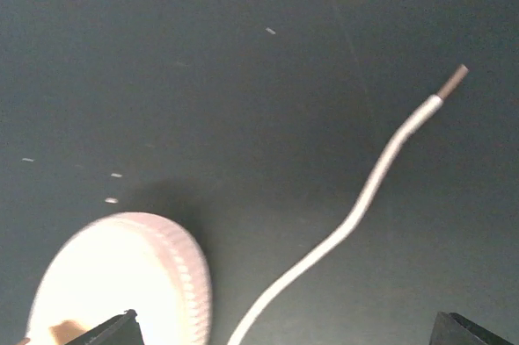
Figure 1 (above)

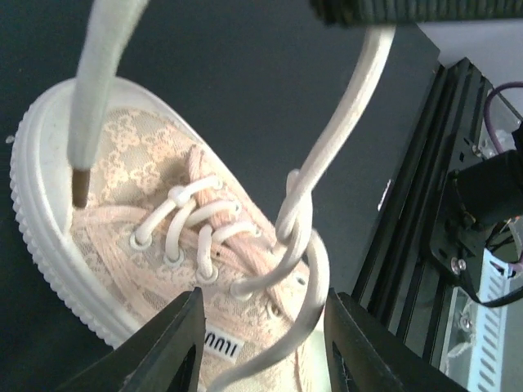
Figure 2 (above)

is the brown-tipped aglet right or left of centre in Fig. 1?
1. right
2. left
1
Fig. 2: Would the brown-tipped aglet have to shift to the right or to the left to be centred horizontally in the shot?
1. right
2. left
1
